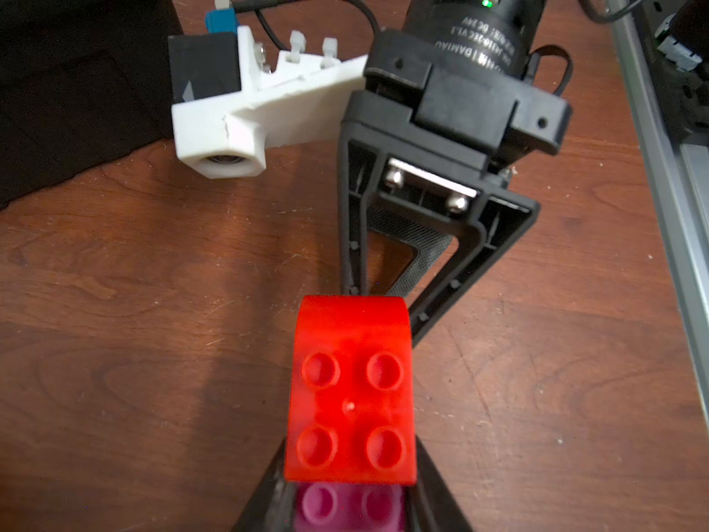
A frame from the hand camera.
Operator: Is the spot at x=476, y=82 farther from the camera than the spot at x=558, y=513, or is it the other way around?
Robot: the spot at x=558, y=513
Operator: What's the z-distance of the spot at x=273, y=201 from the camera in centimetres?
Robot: 21.2 centimetres
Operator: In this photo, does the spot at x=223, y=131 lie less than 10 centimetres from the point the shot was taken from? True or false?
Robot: false
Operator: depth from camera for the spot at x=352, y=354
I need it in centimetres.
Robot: 7.4 centimetres
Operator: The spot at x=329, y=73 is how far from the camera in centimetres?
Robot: 11.2 centimetres
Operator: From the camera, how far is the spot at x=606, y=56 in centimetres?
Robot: 28.5 centimetres
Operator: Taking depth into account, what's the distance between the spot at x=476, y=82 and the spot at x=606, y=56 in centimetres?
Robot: 30.1 centimetres
